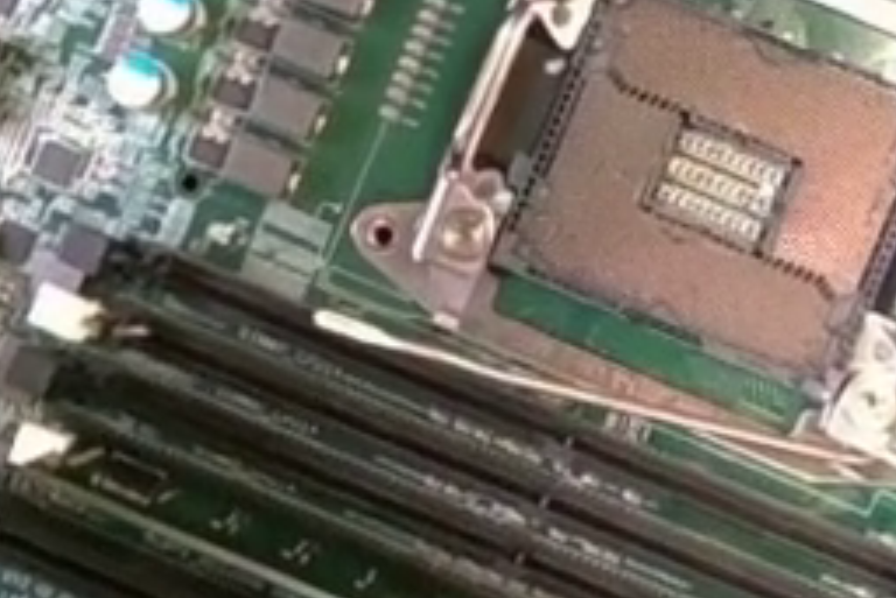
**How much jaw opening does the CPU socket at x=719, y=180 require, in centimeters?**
Just about 5.9 cm.

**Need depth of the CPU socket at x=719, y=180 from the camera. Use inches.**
I'd say 8.7 in.

